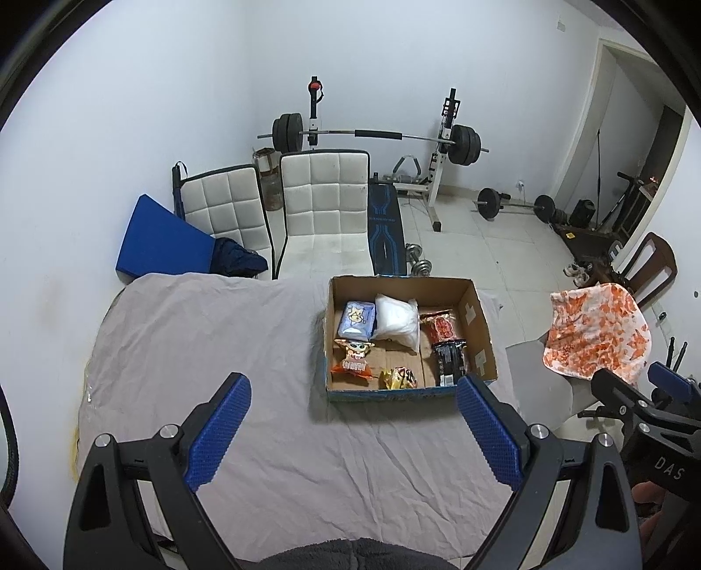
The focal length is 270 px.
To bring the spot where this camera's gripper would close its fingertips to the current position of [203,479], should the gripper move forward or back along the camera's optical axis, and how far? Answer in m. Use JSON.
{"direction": "back", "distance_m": 0.067}

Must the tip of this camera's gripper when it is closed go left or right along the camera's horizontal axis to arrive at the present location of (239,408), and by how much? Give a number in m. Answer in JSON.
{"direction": "left", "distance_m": 0.048}

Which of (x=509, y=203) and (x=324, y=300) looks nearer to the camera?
(x=324, y=300)

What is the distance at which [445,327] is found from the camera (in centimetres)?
59.8

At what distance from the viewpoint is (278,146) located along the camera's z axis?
1.590 m

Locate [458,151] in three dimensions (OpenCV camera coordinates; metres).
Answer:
(0.766, -1.040, 1.621)

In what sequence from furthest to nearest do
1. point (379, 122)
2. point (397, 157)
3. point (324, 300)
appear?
1. point (397, 157)
2. point (379, 122)
3. point (324, 300)

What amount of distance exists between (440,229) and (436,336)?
5.350 feet

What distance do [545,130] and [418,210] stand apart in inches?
60.79

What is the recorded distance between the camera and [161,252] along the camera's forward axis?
798mm

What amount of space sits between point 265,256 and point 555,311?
1309mm

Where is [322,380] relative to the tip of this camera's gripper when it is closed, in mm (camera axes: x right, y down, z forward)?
(-62, 144, 426)

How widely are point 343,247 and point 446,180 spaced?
5.268 ft

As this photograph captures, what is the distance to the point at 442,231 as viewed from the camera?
2.017 meters

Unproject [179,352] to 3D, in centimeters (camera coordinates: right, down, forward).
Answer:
(-43.1, 14.0, 56.4)

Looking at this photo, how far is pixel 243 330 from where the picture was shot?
0.620 metres

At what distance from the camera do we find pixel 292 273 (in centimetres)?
113.4

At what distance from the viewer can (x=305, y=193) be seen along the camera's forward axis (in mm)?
1134

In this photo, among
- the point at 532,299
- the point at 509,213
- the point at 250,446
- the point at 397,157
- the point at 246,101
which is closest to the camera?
the point at 250,446

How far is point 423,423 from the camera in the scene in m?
0.502

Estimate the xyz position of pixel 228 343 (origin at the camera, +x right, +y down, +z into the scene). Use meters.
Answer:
(-0.297, 0.113, 0.596)

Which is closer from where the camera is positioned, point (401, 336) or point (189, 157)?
point (401, 336)

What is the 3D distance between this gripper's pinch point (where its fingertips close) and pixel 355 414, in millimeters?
433

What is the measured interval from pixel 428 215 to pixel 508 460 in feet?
7.443

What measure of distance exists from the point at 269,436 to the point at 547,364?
1.062 m

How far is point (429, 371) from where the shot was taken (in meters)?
0.570

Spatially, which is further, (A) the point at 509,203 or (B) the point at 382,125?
(A) the point at 509,203
